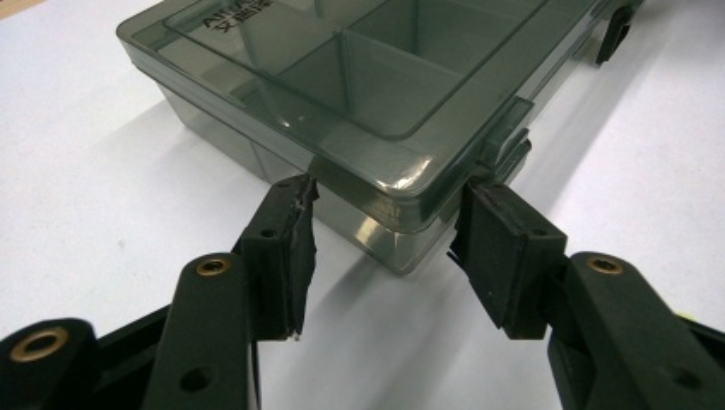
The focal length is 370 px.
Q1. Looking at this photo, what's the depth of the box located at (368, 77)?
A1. About 10.1 cm from the camera.

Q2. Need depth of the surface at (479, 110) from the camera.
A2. 8.9 cm.

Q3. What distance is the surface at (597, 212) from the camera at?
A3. Its depth is about 12.8 cm.

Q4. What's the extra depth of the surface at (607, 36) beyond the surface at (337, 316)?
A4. Depth difference is 4.8 cm.

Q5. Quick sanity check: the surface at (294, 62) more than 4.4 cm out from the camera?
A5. yep

